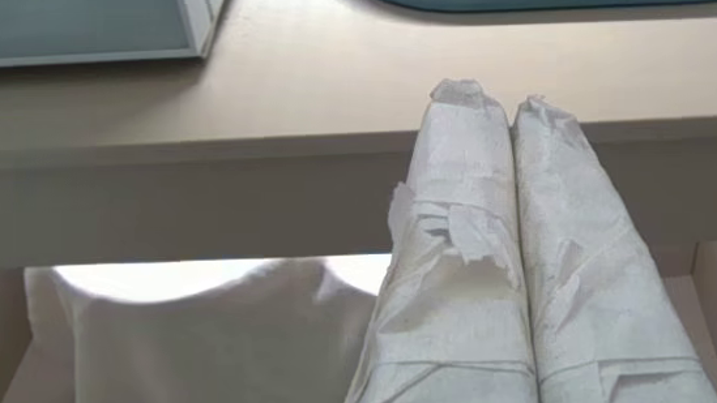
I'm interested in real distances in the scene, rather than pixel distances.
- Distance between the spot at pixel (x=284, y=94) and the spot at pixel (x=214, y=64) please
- 0.062 m
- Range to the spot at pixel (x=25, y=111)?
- 0.529 m
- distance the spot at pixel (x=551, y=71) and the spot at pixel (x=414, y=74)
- 0.083 m
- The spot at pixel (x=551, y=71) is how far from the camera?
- 0.502 m
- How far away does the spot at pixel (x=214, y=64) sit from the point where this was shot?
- 0.548 m
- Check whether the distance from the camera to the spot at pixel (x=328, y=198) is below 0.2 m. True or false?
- false
